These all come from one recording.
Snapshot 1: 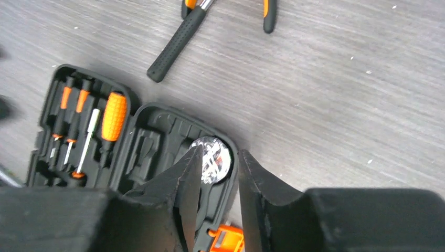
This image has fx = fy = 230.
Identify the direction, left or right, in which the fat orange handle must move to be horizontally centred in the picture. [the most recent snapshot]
right
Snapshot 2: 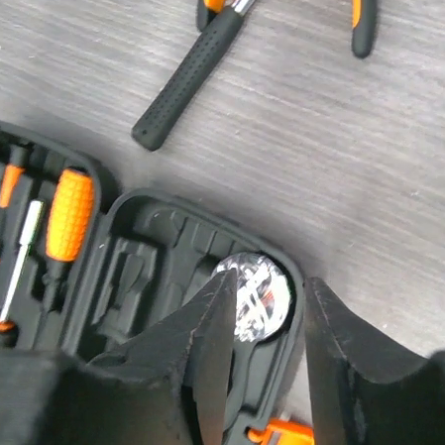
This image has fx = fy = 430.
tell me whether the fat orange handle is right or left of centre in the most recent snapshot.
left
